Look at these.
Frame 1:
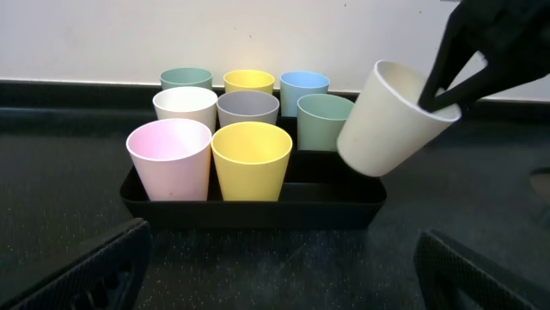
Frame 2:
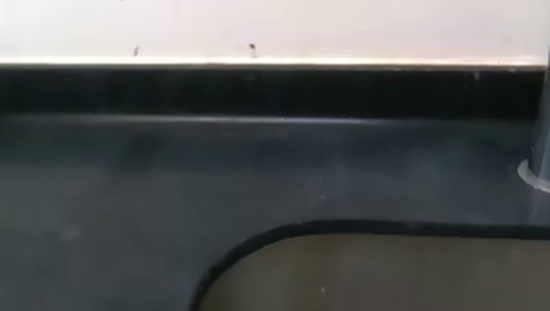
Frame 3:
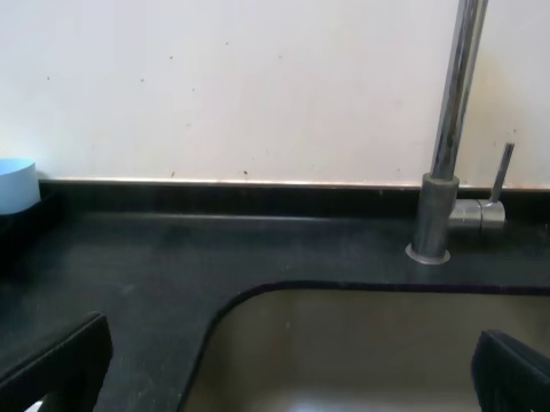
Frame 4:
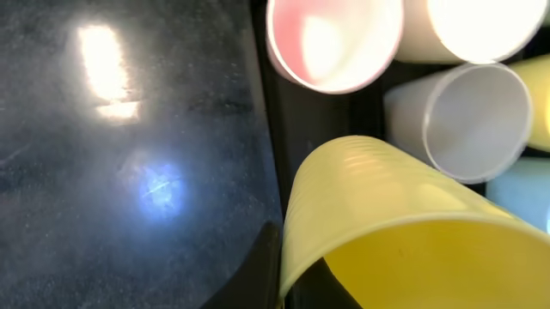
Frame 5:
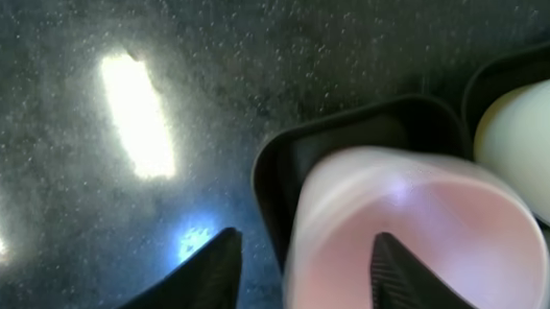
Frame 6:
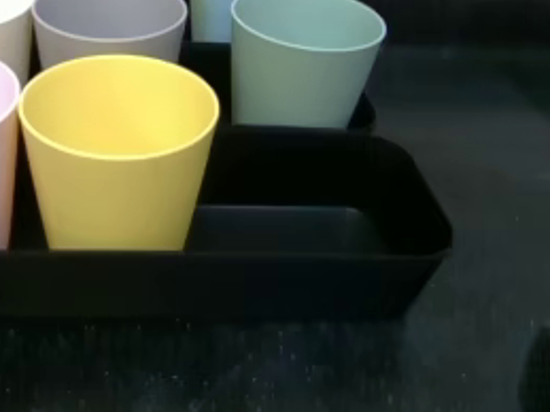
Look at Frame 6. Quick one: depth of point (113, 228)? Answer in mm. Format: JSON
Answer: {"answer_mm": 247}
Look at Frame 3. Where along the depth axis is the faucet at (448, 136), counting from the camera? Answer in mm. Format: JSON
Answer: {"answer_mm": 365}
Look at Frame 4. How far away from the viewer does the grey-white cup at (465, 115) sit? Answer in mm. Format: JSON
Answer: {"answer_mm": 195}
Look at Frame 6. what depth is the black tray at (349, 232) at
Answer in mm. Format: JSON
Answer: {"answer_mm": 352}
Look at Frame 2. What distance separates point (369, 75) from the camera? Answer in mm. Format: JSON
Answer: {"answer_mm": 481}
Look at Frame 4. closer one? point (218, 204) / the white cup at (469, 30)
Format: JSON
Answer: {"answer": "white cup at (469, 30)"}
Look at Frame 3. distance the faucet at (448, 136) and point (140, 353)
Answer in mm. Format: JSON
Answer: {"answer_mm": 342}
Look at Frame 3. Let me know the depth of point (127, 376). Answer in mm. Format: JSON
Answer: {"answer_mm": 283}
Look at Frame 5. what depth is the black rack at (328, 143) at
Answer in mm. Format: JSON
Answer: {"answer_mm": 174}
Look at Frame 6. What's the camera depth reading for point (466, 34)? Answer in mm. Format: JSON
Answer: {"answer_mm": 529}
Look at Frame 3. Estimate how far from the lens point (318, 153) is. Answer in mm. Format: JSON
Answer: {"answer_mm": 494}
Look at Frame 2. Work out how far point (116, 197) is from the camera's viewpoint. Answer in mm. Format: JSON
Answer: {"answer_mm": 410}
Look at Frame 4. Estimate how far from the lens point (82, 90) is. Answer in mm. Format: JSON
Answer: {"answer_mm": 211}
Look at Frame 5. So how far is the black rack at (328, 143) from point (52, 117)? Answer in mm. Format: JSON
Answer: {"answer_mm": 139}
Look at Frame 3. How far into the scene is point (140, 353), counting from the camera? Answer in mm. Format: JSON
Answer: {"answer_mm": 303}
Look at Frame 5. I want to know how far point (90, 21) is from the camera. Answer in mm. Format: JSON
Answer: {"answer_mm": 167}
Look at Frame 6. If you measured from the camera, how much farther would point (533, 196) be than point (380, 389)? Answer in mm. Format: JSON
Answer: {"answer_mm": 126}
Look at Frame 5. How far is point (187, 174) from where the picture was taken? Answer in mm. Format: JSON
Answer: {"answer_mm": 177}
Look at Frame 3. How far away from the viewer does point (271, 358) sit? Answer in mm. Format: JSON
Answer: {"answer_mm": 375}
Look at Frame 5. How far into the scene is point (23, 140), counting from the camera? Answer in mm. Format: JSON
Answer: {"answer_mm": 172}
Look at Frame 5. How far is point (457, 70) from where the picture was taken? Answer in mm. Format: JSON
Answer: {"answer_mm": 177}
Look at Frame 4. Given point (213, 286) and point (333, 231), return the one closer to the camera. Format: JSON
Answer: {"answer": "point (333, 231)"}
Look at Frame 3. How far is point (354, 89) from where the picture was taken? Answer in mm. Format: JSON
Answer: {"answer_mm": 459}
